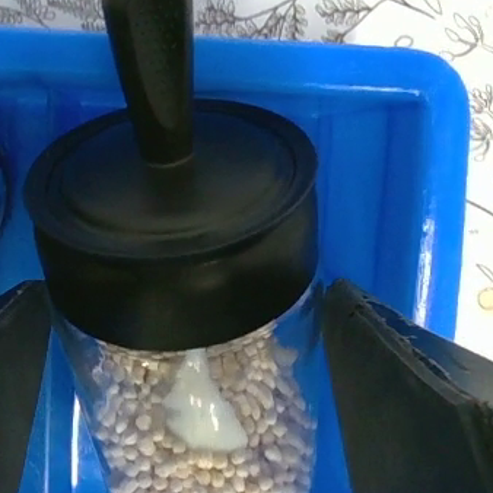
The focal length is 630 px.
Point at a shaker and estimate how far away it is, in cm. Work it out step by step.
Position in the image: (169, 197)
Edges: (41, 260), (318, 253)
Apparent size = √((318 - 41)² + (260 - 253)²) = 277 px
True size ≈ 5.5 cm
Depth = focal length × true size / apparent size = 630 × 5.5 / 277 = 12.5 cm
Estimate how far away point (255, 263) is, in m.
0.114
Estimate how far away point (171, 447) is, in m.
0.133
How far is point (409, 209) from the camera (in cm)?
14.5
